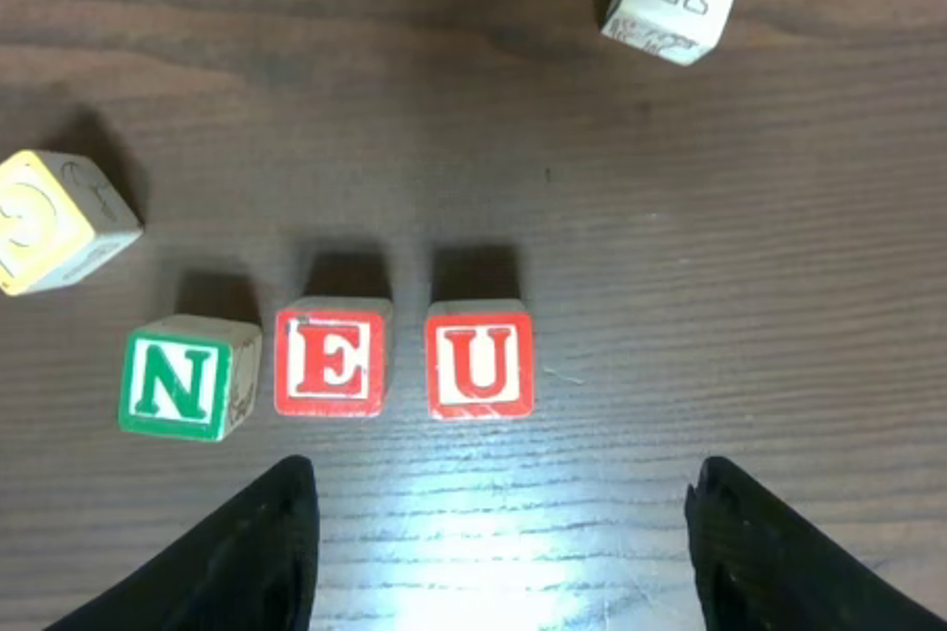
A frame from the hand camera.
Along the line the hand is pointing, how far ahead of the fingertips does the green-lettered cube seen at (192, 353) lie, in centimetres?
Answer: Still 8.6 centimetres.
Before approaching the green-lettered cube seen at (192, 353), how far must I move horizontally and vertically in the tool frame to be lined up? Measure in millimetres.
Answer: You'd move 85 millimetres left and 35 millimetres down.
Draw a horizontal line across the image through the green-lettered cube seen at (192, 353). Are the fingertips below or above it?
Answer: In the image, the fingertips are below the green-lettered cube seen at (192, 353).
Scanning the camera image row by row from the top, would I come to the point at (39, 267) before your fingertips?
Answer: Yes.
